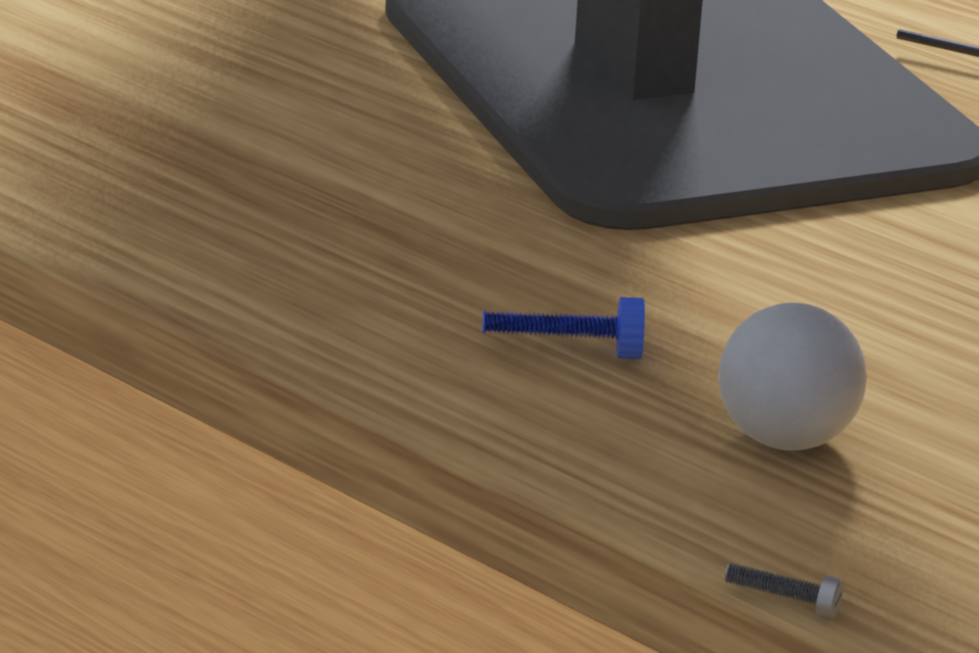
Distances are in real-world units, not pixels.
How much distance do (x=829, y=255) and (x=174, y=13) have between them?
30.3cm

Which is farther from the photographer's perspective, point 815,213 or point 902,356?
point 815,213

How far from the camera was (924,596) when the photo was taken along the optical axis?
2.702ft

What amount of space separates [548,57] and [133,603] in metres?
1.061

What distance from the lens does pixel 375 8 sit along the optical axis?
1.178 meters

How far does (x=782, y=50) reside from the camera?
113.5 centimetres

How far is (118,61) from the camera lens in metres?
1.120

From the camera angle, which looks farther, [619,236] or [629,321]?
[619,236]

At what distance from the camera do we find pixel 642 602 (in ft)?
2.757

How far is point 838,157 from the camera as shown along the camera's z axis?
3.452 ft

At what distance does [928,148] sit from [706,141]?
0.263 ft

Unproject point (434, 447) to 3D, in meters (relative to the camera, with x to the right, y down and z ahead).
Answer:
(-0.016, 0.036, 0.881)

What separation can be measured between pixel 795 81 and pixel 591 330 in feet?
0.716

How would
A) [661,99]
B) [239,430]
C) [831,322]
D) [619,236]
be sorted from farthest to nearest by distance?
[661,99] → [619,236] → [239,430] → [831,322]

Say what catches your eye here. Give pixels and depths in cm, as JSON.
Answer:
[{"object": "ball", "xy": [792, 376], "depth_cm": 86.3}]

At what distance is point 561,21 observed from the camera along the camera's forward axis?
1150mm

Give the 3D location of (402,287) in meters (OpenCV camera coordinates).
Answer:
(-0.028, -0.013, 0.970)

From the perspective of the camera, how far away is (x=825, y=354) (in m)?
0.865
